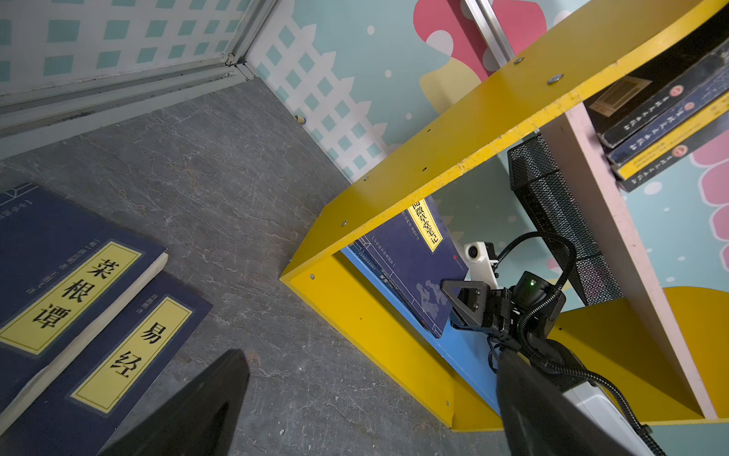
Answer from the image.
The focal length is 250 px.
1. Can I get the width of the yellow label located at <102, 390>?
1.2 inches.
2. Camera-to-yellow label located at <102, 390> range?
8.6 inches.
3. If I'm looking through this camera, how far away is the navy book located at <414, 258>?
14.7 inches.
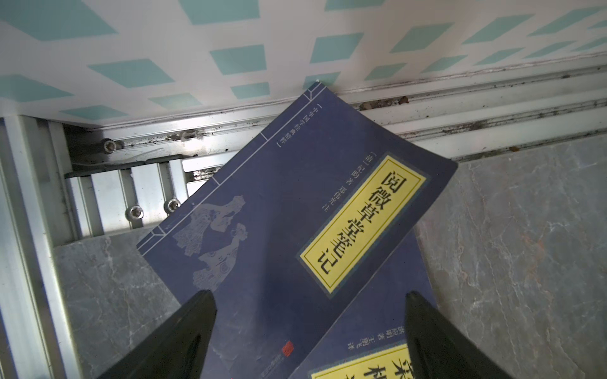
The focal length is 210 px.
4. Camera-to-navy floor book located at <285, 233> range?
6.0 inches.
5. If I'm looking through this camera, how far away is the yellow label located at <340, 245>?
5.6 inches.
